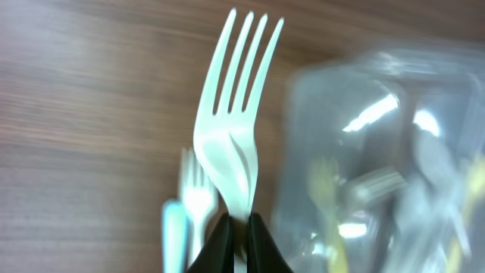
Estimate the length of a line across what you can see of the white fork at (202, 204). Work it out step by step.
Actual size ~ 2.8 cm
Edge pixels: (185, 207), (217, 203)
Size in the image = sqrt((217 - 185)**2 + (207 - 203)**2) = 32 px
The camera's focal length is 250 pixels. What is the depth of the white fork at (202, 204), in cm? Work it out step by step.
Distance from the camera = focal length * actual size / size in the image = 250 * 2.8 / 32 = 21.9 cm
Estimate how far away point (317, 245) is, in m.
0.250
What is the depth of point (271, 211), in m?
0.233
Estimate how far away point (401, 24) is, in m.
0.209
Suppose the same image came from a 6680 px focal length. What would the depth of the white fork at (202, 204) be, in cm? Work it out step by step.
Distance from the camera = focal length * actual size / size in the image = 6680 * 2.8 / 32 = 584.5 cm
